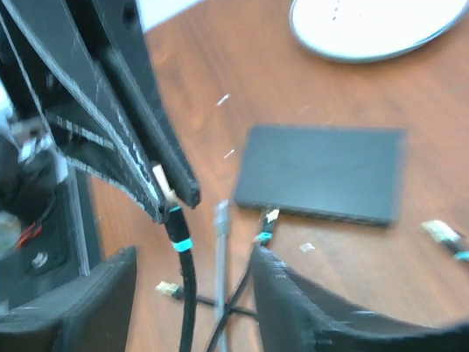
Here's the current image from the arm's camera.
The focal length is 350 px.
Which way the grey plug @ (x=220, y=215) moves to reach the switch, left or right in the image: right.
The cyan-banded plug @ (x=267, y=221) is offset from the grey plug @ (x=220, y=215), in the camera's directions, by 0.047 m right, 0.006 m down and 0.039 m back.
